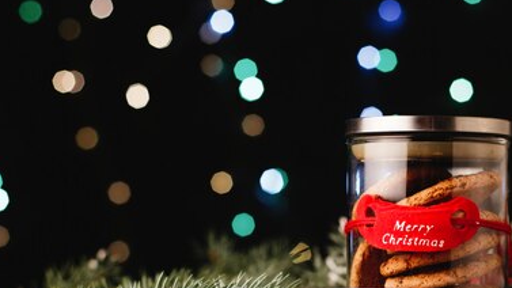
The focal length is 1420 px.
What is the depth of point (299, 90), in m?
1.243
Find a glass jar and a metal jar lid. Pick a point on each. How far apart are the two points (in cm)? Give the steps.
Glass jar: at (428, 203), depth ~ 84.3 cm
Metal jar lid: at (428, 125), depth ~ 85.7 cm
Difference across the image ~ 4.7 cm
Depth difference = 85.7 - 84.3 = 1.4 cm
Total distance = sqrt(difference across the image**2 + depth difference**2) = sqrt(4.7**2 + 1.4**2) = 4.9 cm
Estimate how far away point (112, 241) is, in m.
1.287
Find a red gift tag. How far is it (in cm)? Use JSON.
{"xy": [416, 224], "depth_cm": 84.0}
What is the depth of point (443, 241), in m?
0.841
